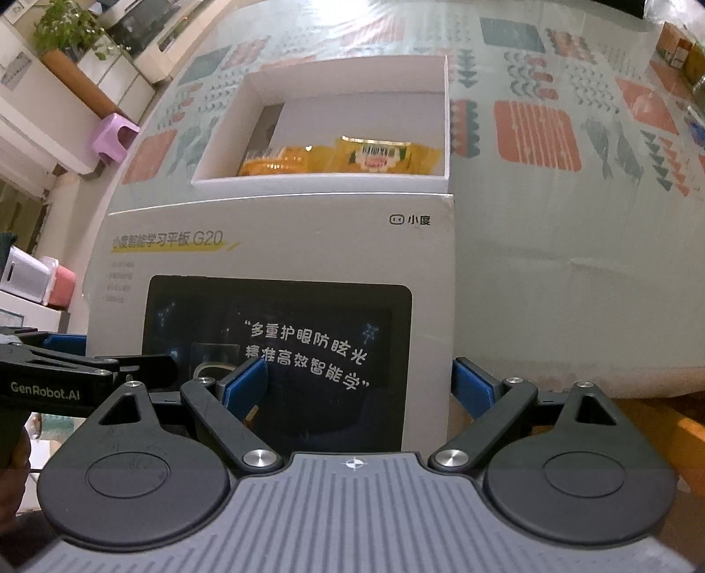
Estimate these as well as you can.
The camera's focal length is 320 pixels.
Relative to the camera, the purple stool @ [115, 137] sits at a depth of 162.3 cm.
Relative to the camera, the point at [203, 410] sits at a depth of 7.2 cm.
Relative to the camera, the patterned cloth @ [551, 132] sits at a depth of 30.2 cm.
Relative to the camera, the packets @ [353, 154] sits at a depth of 28.5 cm.
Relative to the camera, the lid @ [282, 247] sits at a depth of 14.8 cm.
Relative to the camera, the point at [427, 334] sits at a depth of 12.9 cm.
